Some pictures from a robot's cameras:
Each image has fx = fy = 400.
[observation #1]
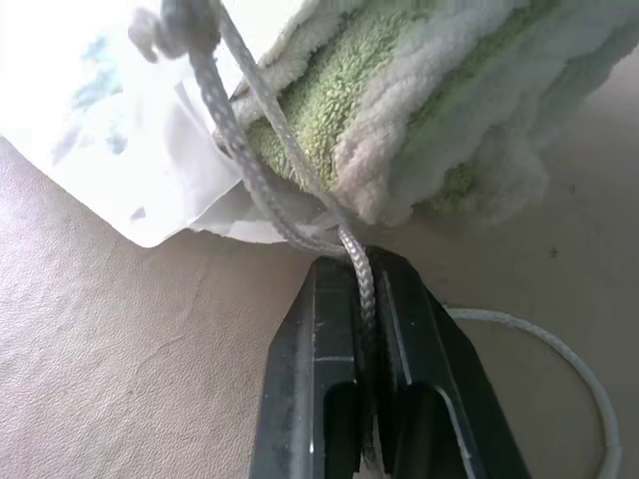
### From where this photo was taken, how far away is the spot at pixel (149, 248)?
4.2 in.

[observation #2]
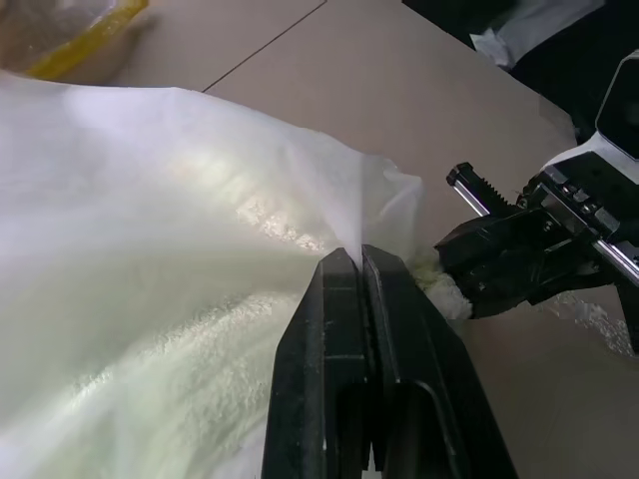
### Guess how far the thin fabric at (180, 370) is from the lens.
3.6 in.

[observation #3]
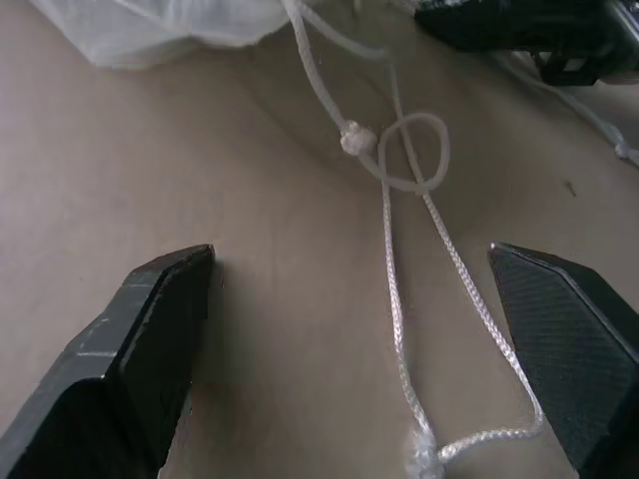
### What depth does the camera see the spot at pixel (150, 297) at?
2.7 in.

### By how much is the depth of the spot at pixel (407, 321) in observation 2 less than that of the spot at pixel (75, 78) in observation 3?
1.8 in.

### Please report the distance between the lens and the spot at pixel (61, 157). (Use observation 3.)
4.0 in.

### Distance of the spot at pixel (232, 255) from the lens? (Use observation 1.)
4.2 in.

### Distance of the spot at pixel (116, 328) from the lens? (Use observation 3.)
2.5 in.

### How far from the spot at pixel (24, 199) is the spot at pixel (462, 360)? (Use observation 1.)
4.9 in.

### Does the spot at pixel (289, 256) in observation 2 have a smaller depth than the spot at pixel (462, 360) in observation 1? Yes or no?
No.

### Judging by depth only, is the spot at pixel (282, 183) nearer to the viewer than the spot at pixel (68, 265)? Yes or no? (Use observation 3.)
No.

